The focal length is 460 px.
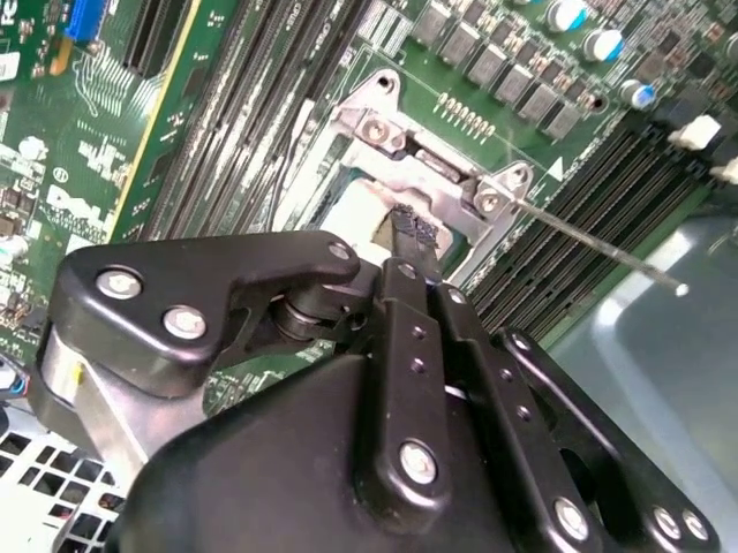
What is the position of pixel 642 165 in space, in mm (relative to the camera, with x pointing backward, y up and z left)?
(-152, 37, -93)

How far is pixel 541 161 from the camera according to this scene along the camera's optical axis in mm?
156

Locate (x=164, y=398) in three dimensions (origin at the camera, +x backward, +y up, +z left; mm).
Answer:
(-70, -19, 31)

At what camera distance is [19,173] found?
0.163 m

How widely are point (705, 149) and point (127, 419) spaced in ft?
0.546

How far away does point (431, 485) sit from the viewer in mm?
60

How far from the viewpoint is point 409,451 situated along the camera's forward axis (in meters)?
0.064

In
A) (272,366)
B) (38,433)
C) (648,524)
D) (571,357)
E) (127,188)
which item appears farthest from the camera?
(38,433)

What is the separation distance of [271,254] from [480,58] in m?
0.088

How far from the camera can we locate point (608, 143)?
0.502ft

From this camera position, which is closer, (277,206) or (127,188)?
(127,188)

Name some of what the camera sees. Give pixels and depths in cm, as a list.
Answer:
- cpu (360,218): 16.1 cm

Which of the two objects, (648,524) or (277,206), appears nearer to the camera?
(648,524)

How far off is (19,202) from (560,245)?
20.2cm

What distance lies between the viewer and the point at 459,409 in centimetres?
9.0

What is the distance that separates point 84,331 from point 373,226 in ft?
0.356

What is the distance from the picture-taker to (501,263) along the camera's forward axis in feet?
0.580

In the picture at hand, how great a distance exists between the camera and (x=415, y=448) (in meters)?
0.064
